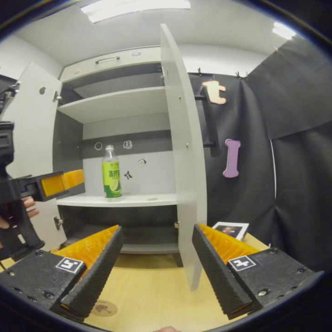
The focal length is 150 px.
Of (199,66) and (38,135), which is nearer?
(38,135)

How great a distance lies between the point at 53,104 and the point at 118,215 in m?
0.702

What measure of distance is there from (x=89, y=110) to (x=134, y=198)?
0.494 m

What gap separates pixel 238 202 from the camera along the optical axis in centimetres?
93.6

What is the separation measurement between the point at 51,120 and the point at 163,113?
548mm

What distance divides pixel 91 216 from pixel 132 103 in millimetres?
706

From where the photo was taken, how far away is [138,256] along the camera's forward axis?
0.552 m

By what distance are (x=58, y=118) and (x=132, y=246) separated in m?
0.674

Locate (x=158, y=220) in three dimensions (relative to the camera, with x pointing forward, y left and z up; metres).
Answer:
(0.732, 0.034, -0.324)

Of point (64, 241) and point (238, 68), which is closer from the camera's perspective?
point (64, 241)

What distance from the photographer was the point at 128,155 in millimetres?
736

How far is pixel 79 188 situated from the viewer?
67.1 cm

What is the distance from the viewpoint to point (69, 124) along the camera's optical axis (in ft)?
1.904

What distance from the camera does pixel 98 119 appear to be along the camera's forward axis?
702mm

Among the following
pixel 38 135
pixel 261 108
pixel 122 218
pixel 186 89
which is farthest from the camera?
pixel 261 108

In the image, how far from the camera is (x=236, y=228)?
0.548 metres

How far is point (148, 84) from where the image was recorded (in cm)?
63.8

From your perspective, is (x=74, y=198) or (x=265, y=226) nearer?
(x=74, y=198)

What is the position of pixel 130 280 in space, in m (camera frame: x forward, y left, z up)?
(0.372, 0.118, -0.473)

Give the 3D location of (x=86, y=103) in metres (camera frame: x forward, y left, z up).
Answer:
(0.501, 0.322, 0.297)

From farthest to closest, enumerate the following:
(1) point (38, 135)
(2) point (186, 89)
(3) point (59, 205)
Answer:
(3) point (59, 205) → (1) point (38, 135) → (2) point (186, 89)

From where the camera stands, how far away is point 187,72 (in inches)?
41.88

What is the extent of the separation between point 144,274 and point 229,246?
525 millimetres
